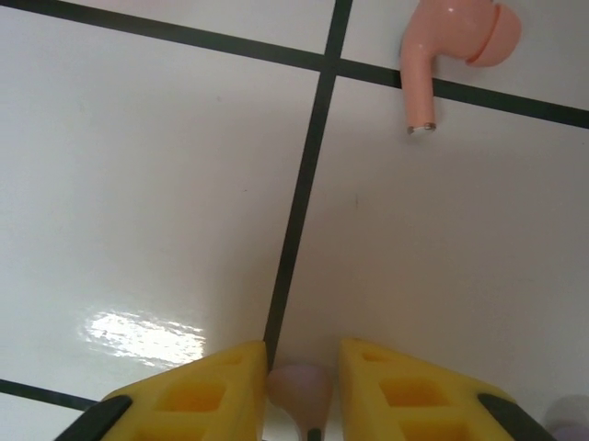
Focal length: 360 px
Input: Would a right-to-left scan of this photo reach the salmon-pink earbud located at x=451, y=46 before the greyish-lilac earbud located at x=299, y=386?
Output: yes
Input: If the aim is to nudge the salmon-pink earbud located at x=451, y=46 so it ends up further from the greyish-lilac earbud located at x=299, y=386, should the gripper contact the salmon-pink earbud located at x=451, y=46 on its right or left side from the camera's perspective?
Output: left
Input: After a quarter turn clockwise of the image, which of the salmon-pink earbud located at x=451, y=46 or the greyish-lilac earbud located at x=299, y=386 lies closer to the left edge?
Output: the greyish-lilac earbud
